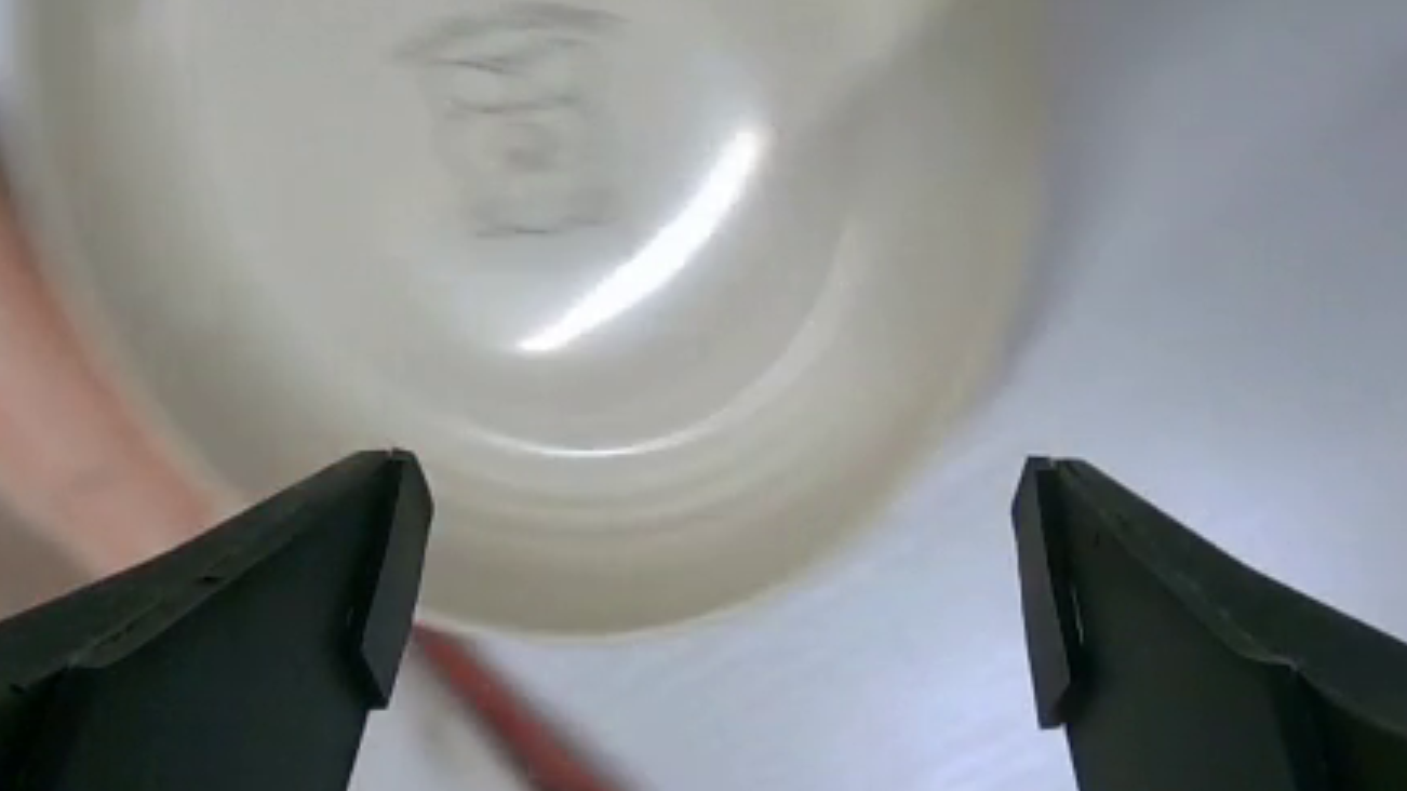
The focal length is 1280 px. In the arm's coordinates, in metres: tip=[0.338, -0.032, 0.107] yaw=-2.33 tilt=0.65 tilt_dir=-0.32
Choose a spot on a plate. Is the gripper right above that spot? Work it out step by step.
Plate: pixel (507, 105)
Going straight down, the gripper lands at: (895, 286)
Error right in the image ≈ -0.077 m
Error up in the image ≈ 0.030 m
Image right, in the arm's axes = (cos(yaw), sin(yaw)) = (cos(-2.33), sin(-2.33)) = (-0.688, -0.725)
Image up, in the arm's axes = (-sin(yaw), cos(yaw)) = (0.725, -0.688)
Move = error right · image right + error up · image up = -0.077 · (-0.688, -0.725) + 0.030 · (0.725, -0.688) = (0.075, 0.035) m
Target = tip + move = (0.338, -0.032) + (0.075, 0.035) = (0.413, 0.003) m
Distance to move = √(0.075² + 0.035²) = 0.083 m
Lined up (within 0.02 m)? 0.083 ≥ 0.02, so no
